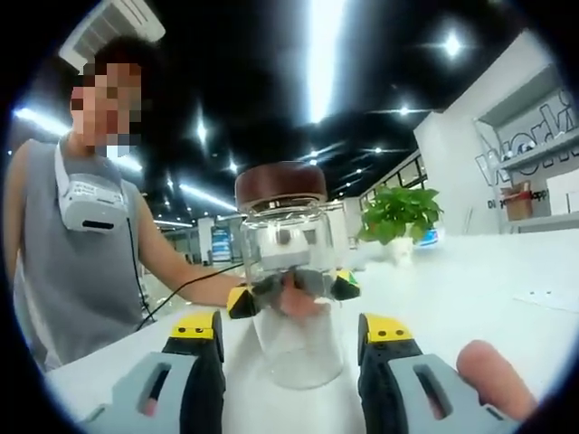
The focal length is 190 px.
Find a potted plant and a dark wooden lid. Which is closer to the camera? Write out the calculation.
Potted plant: pixel (401, 214), depth ≈ 59.1 cm
Dark wooden lid: pixel (266, 183), depth ≈ 12.6 cm
Compare the depths: 12.6 < 59.1
Closer to the camera: dark wooden lid
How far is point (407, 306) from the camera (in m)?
0.238
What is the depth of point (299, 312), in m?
0.117
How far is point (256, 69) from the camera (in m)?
1.698
